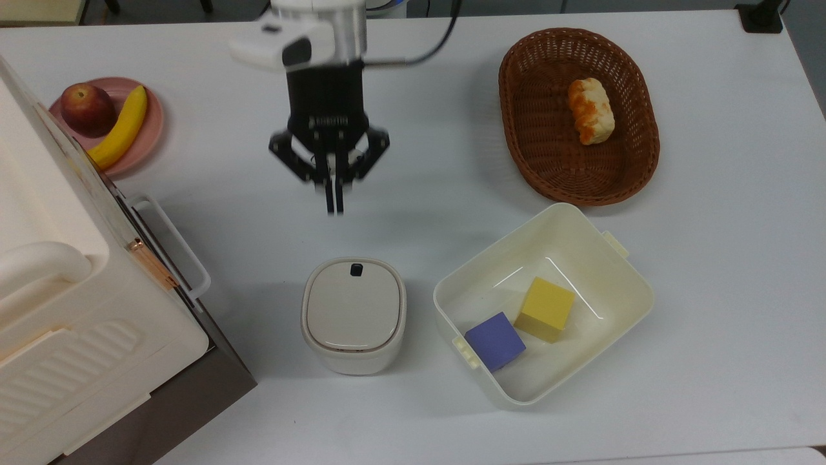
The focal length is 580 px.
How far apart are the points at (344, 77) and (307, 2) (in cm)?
7.5
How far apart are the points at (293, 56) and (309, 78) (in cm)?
4.5
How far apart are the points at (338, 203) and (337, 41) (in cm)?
18.9
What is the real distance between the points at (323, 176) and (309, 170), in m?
0.017
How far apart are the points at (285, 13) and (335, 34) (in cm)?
4.7
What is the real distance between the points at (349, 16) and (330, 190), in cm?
19.3
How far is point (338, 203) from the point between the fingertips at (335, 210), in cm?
1.9
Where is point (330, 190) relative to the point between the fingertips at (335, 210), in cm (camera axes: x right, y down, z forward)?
-0.2, -2.0, -2.6
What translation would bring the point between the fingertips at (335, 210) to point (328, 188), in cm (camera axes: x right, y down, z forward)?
-0.3, -2.3, -2.8
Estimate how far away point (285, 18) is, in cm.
50.5
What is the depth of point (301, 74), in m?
0.542
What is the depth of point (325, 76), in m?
0.538
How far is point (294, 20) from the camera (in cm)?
50.0
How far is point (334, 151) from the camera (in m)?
0.608
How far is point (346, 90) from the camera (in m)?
0.553
